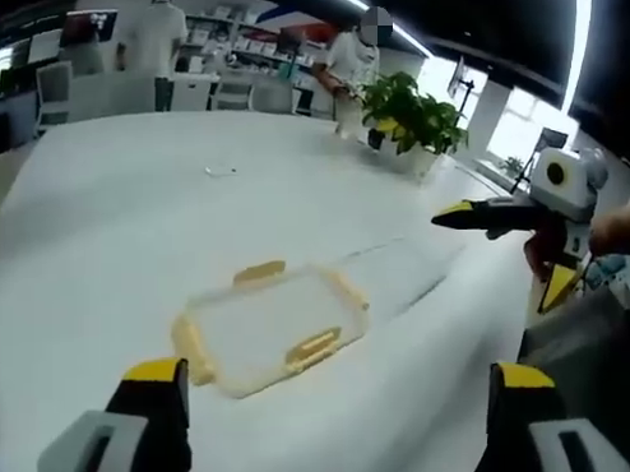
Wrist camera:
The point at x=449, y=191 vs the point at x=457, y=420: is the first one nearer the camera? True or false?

False.

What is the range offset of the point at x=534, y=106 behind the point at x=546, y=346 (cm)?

343 cm.

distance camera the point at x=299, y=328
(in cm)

26 cm.

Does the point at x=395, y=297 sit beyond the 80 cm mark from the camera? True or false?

False.

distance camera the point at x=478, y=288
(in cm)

41 cm.

